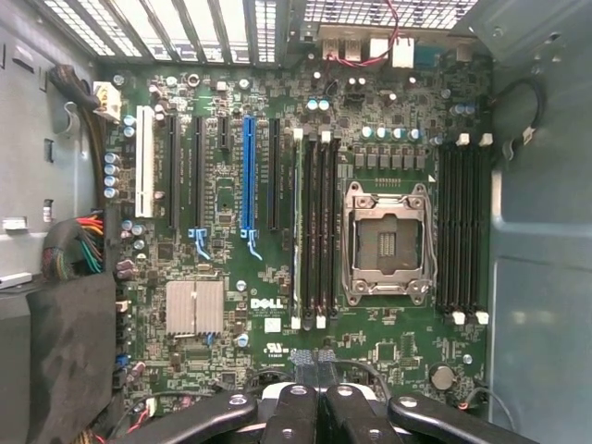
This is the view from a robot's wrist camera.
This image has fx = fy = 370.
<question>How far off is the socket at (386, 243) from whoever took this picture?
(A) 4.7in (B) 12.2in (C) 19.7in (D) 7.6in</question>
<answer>(B) 12.2in</answer>
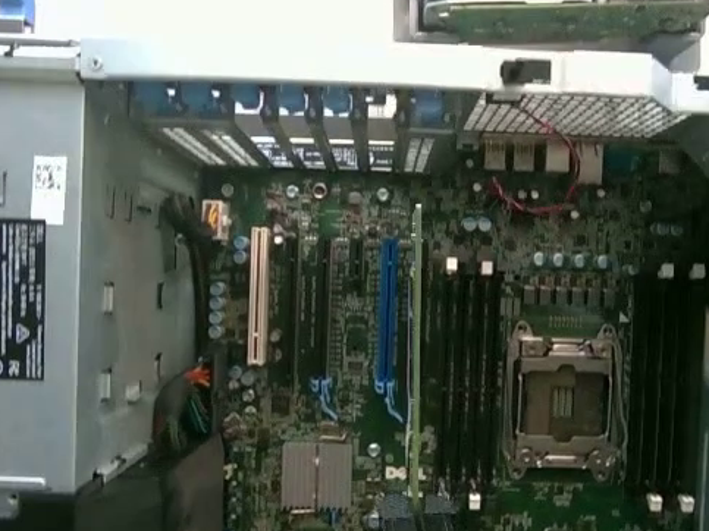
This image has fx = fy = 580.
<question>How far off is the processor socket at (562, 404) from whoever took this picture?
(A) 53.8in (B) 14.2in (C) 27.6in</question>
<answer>(B) 14.2in</answer>
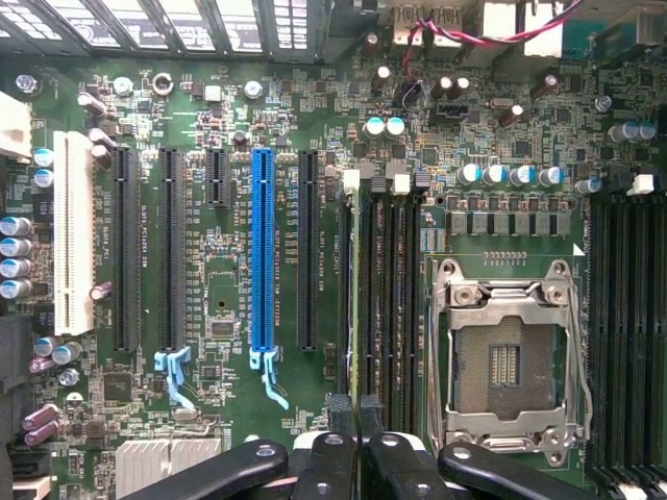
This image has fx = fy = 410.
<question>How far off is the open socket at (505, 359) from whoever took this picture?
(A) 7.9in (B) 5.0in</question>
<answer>(A) 7.9in</answer>
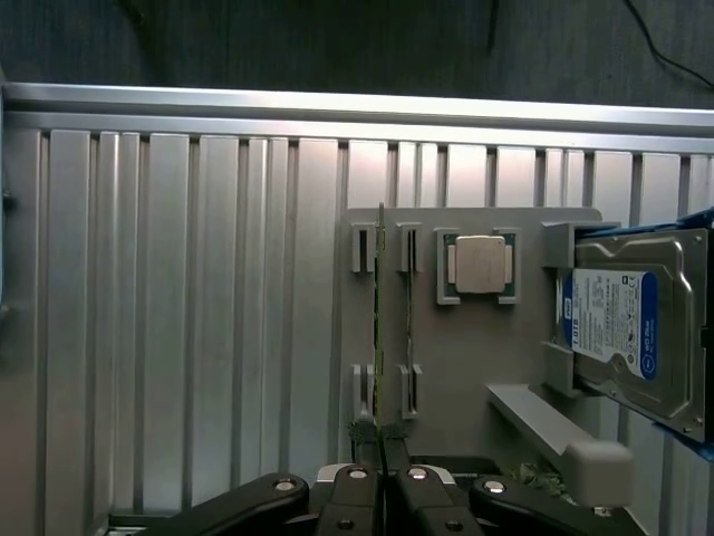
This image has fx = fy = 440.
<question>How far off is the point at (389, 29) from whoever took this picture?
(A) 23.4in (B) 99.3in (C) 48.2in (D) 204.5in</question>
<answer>(C) 48.2in</answer>
